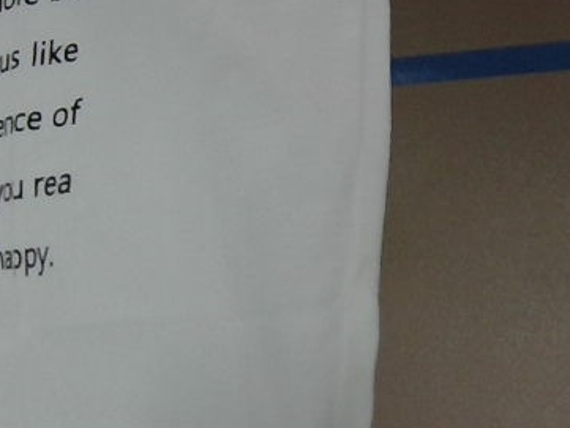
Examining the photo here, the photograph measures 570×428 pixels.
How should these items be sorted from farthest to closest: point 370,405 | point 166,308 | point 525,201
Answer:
1. point 525,201
2. point 166,308
3. point 370,405

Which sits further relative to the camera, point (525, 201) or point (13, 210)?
point (525, 201)

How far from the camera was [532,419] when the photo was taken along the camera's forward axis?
297 mm

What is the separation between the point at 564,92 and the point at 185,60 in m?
0.13

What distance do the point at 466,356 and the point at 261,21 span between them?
159 millimetres

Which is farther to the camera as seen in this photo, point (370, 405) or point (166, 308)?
point (166, 308)

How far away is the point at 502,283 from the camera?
27.9 cm

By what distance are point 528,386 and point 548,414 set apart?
0.049 ft

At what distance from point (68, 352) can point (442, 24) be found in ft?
0.54

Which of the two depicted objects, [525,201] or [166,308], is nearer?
[166,308]

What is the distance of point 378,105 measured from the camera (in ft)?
0.66

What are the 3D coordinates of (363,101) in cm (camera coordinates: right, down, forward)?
(2.2, -3.1, 20.3)

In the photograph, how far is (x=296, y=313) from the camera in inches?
8.10

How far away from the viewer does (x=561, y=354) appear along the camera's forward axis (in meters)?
0.28

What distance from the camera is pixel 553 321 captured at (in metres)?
0.28

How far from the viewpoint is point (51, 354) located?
231 mm

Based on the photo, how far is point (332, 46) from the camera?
0.20 metres

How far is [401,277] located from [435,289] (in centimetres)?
1.3

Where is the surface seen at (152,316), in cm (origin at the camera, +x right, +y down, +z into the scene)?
(-4.0, 3.1, 22.2)

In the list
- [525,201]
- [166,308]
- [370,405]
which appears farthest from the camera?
[525,201]

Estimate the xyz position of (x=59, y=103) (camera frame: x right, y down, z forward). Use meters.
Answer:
(-0.070, -0.034, 0.223)

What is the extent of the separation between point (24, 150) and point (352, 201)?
0.10m

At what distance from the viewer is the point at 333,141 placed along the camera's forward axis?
0.668 ft
